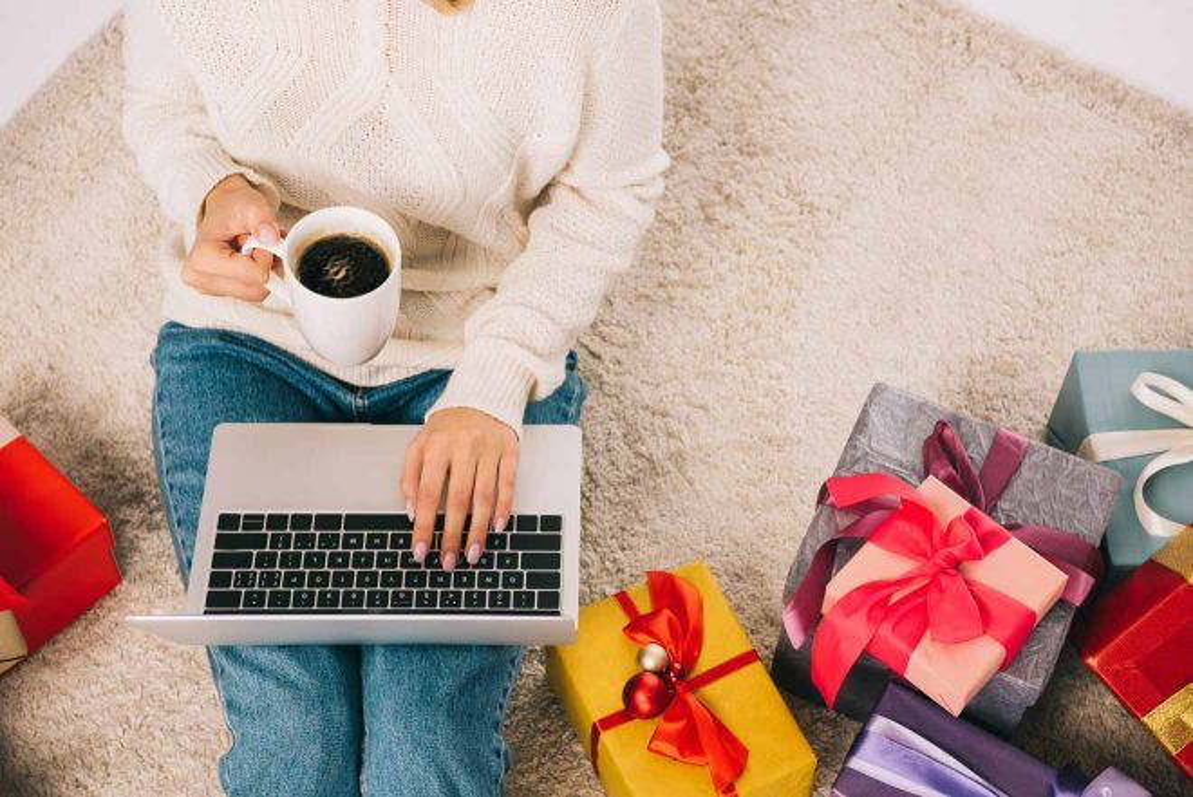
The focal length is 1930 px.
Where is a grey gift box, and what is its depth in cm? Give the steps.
Position in the image: (1018, 503)
Opposite edges: (866, 716), (996, 427)
Apparent size = √((996 - 866)² + (716 - 427)²) = 317 px
Real size ≈ 27.4 cm
Distance = focal length × real size / apparent size = 1930 × 27.4 / 317 = 166.8 cm
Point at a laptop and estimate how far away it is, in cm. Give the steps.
Position in the image: (356, 546)
Opposite edges: (197, 543), (577, 550)
Apparent size = √((577 - 197)² + (550 - 543)²) = 380 px
Real size ≈ 30.5 cm
Distance = focal length × real size / apparent size = 1930 × 30.5 / 380 = 154.9 cm
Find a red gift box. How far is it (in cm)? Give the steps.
Position in the image: (1150, 646)
Opposite edges: (1146, 561), (1190, 776)
Apparent size = √((1190 - 1146)² + (776 - 561)²) = 219 px
Real size ≈ 19.1 cm
Distance = focal length × real size / apparent size = 1930 × 19.1 / 219 = 168.3 cm
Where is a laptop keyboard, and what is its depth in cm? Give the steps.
Position in the image: (378, 566)
Opposite edges: (212, 566), (559, 570)
Apparent size = √((559 - 212)² + (570 - 566)²) = 347 px
Real size ≈ 27.8 cm
Distance = focal length × real size / apparent size = 1930 × 27.8 / 347 = 154.6 cm
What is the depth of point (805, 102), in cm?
214.5
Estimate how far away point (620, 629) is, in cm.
170.6
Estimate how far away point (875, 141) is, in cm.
211.9
